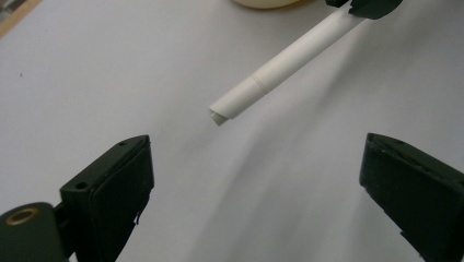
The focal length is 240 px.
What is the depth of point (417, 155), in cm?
7.1
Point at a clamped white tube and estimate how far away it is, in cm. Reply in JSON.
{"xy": [340, 22], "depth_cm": 11.3}
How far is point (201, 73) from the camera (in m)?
0.19
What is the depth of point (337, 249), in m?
0.12
